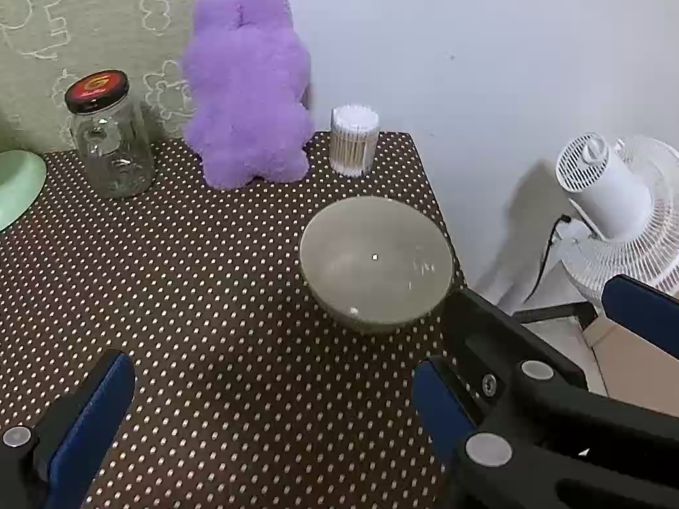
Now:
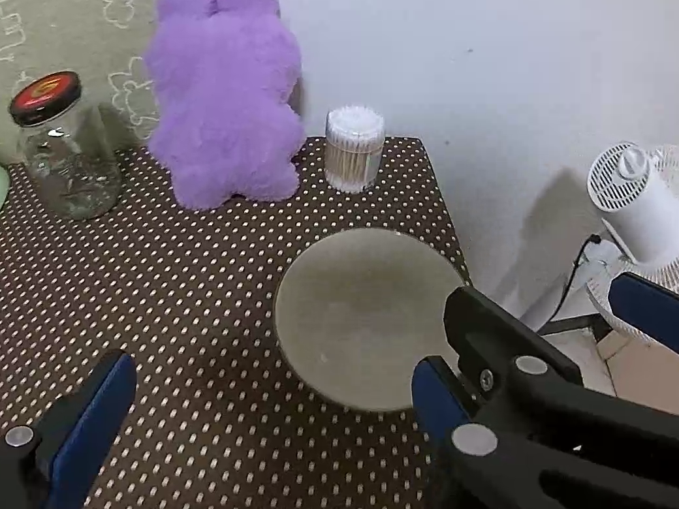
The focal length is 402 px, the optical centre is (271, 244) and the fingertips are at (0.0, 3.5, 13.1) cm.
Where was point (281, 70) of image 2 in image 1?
[294, 74]
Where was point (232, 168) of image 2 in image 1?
[254, 154]
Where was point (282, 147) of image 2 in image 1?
[295, 138]
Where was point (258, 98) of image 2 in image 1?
[276, 97]
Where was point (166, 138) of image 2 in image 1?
[202, 128]
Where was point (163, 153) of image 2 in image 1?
[198, 140]
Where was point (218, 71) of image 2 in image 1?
[244, 73]
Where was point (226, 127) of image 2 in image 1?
[251, 120]
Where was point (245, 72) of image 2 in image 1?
[266, 75]
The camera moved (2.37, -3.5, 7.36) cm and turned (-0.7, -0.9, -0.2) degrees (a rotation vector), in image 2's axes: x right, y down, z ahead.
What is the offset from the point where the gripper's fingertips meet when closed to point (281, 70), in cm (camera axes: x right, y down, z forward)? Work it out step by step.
Same point in image 1: (294, 74)
Lens distortion: too large to triangulate
Estimated depth: about 31.5 cm
Right of the camera: about 0.8 cm
Down from the camera: about -14.6 cm
Offset = (right, down, depth) - fingertips = (0.8, -14.6, 31.5) - (0.0, 3.5, 13.1) = (0.8, -18.1, 18.4) cm
Between the fingers? no
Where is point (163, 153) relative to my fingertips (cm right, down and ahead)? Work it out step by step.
Same point in image 1: (198, 140)
Lens distortion: small
Without the rotation = (198, 140) rotated by (0.7, 0.9, 0.2) degrees = (205, 135)
Shift in x = 205 - 163 = 42 px
Pixels from centre = 205 - 271 = -66 px
Depth = (focal length * move right - pixels from centre * move ahead) / shift = (402 * 2.37 - (-66) * 7.36) / 42 = (952.74 - (-485.76)) / 42 = 1438.5 / 42 = 34.2 cm
Right of the camera: about -9.6 cm
Down from the camera: about -8.1 cm
Offset = (right, down, depth) - fingertips = (-9.6, -8.1, 34.2) - (0.0, 3.5, 13.1) = (-9.6, -11.6, 21.1) cm
Between the fingers? no
